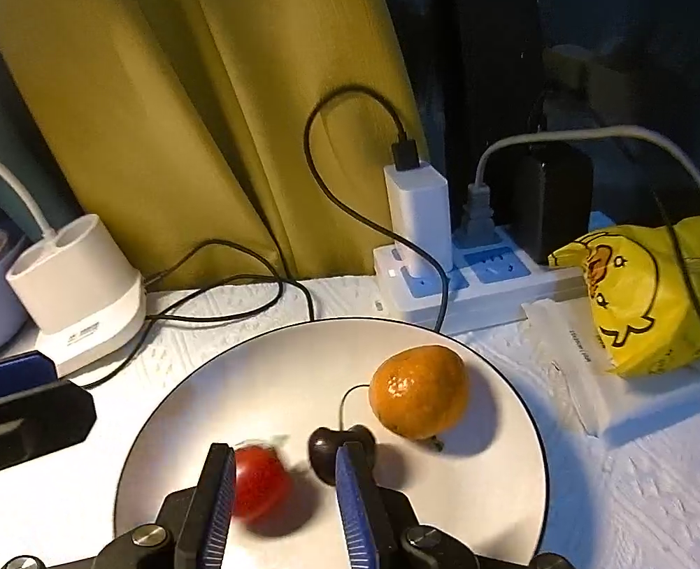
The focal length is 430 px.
Checking: how far is the white plate at [500, 514] from my camera right now? Answer: 141 mm
Tell me which of the surface at [118, 545] and the surface at [237, 402] is more distant from the lens. Answer: the surface at [237, 402]
What's the spatial distance between the surface at [7, 368] and the surface at [237, 402]? Answer: 117 mm
Say which is more distant from the camera: the surface at [163, 100] or the surface at [7, 368]. Answer: the surface at [163, 100]
What's the z-distance of the surface at [298, 129] from the camera? Answer: 248 mm
what depth is the surface at [277, 229] at Answer: 305 mm
How far apart are the surface at [298, 129] and the white plate at [500, 514] in real space, point to point? Answer: 226 mm
